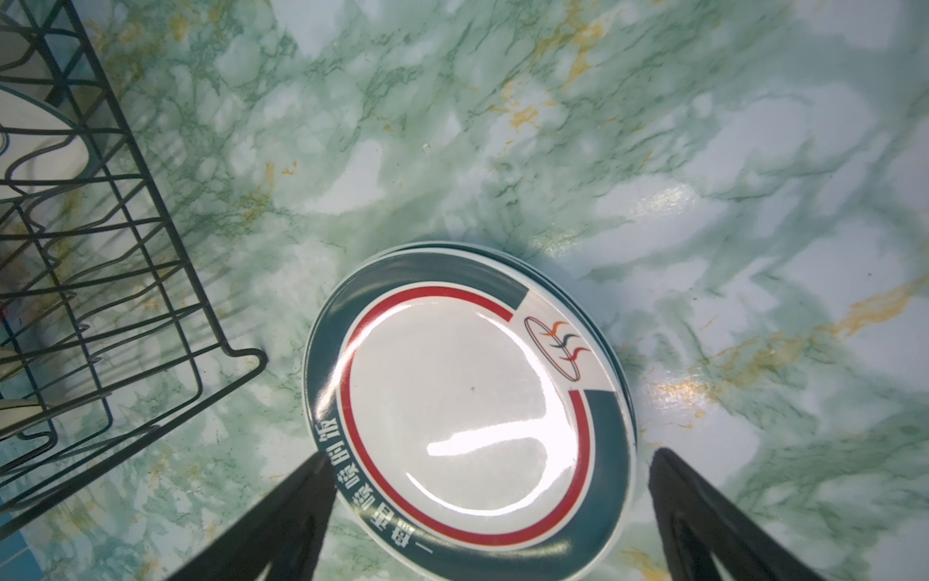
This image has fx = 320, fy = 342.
Left or right of the gripper: the rack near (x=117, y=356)?
Left
Quick check: fingertips to the rack, along the approach axis, how far?
180 millimeters
fingertips to the plate near (x=469, y=412), forward component along the gripper's axis only?
68 millimeters
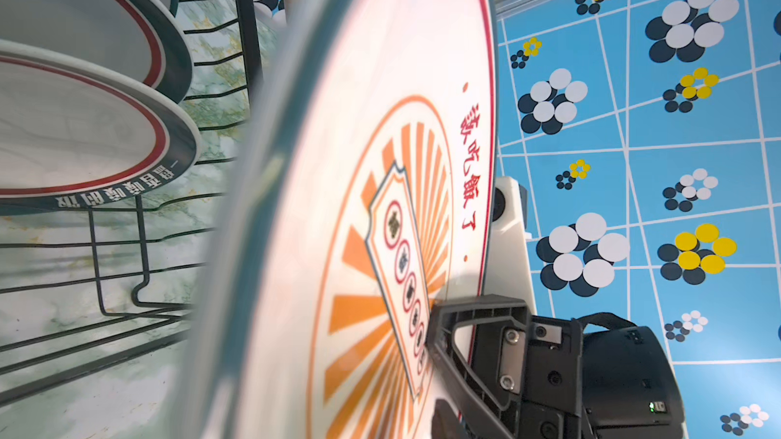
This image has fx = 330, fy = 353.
Left or right of the gripper: the dish rack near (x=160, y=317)?
Left
Quick check: fingertips to the dish rack, along the approach axis, how far?
189 millimeters
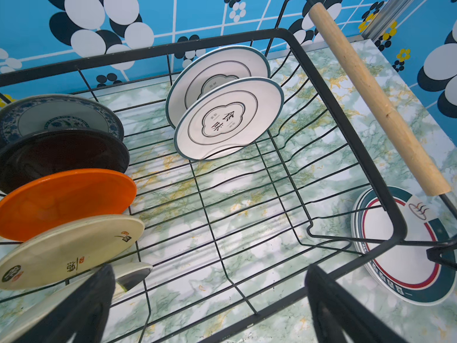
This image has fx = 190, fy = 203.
Left or right of the gripper: the orange plate near (x=65, y=197)?
Left
Quick check: fingertips to the orange plate near (x=65, y=197), along the approach axis, how far?
141 millimeters
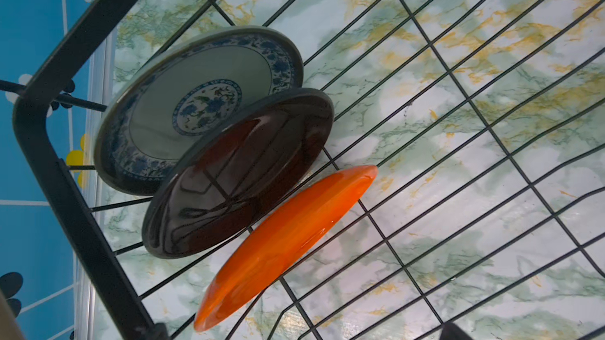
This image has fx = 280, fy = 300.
Quick check: fingertips to the orange plate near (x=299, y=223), along the approach axis, how far?
52 millimeters
